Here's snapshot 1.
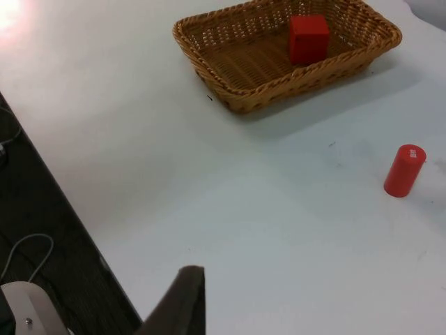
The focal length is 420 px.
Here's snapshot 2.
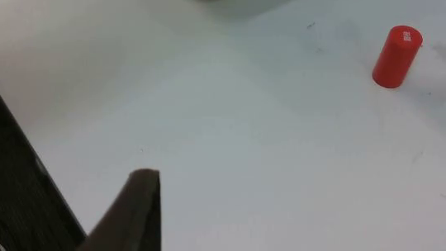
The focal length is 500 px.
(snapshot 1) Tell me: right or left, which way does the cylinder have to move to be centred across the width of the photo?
Left
